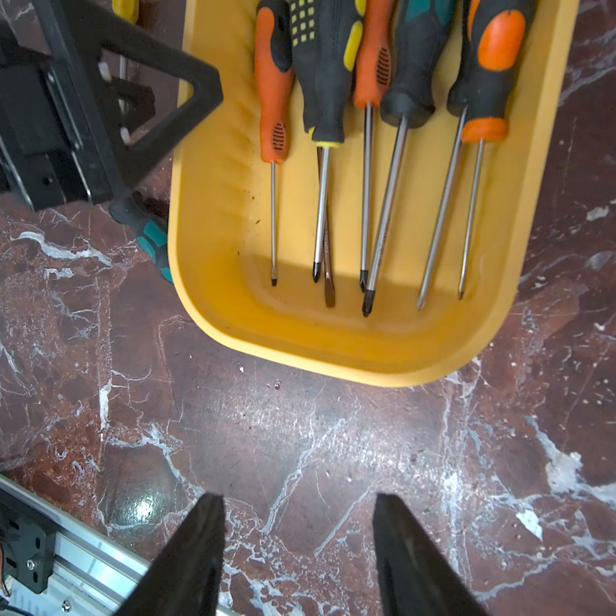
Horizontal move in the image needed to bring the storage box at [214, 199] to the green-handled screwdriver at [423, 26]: right.
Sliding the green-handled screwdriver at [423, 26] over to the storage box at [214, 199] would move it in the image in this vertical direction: down.
